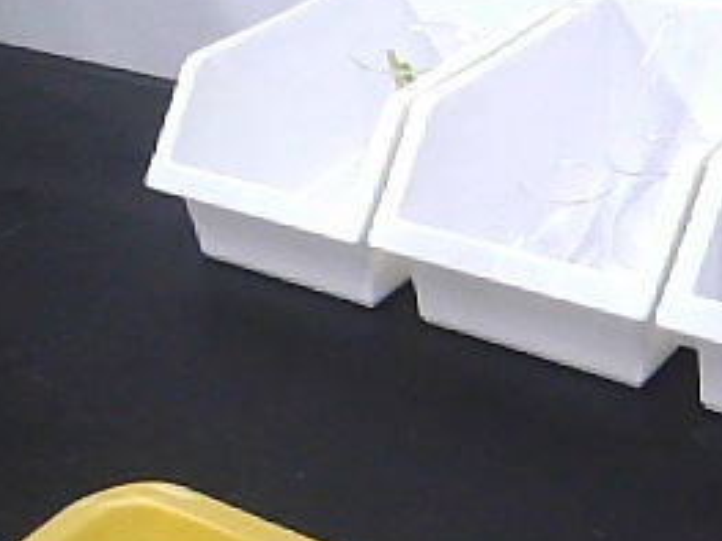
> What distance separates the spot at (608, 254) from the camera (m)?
0.761 m.
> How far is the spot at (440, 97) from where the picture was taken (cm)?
69.4 cm.
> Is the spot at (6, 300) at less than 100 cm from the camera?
Yes.
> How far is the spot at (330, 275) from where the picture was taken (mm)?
747 mm.
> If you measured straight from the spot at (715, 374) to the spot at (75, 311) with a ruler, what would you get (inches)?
14.1 in.
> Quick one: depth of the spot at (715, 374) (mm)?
615 mm.
